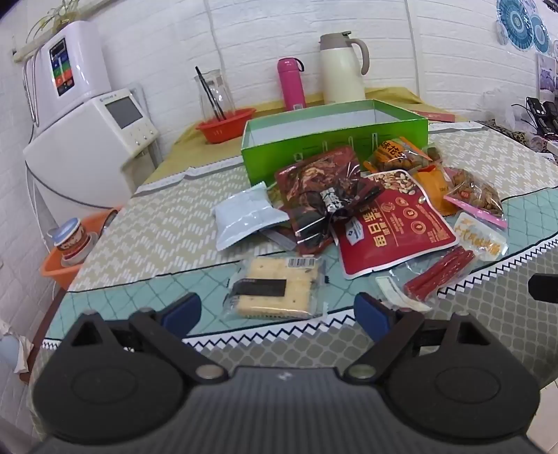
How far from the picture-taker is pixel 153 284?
0.249 metres

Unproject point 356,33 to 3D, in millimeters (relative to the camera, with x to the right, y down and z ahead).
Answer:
(228, -653, 649)

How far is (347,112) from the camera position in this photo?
1.634ft

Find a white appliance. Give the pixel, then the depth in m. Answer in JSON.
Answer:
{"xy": [91, 147], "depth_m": 0.553}

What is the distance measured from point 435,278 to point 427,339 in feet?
0.372

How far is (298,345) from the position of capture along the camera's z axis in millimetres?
170

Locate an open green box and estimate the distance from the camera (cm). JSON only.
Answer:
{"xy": [333, 144], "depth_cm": 33.2}

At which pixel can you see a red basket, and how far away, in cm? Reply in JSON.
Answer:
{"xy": [223, 122], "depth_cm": 62.3}

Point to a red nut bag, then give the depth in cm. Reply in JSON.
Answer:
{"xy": [394, 227], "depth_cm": 22.2}

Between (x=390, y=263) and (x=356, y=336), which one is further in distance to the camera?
(x=390, y=263)

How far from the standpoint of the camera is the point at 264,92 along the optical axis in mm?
754

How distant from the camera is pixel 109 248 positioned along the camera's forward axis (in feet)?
1.103

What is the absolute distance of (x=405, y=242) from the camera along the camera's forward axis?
212mm

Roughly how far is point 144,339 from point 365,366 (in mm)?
68

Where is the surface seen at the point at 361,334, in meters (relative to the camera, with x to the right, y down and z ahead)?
(0.052, 0.071, 0.167)

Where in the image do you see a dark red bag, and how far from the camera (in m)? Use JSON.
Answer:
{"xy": [324, 196], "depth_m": 0.248}

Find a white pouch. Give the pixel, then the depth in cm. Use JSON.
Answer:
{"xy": [244, 217], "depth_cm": 26.8}

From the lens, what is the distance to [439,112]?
605mm

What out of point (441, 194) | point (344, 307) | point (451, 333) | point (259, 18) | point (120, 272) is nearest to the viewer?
point (451, 333)

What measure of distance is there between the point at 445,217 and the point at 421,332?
0.210m

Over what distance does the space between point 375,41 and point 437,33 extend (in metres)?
0.277

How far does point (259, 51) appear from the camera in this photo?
26.59 inches

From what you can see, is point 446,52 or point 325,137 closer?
point 325,137
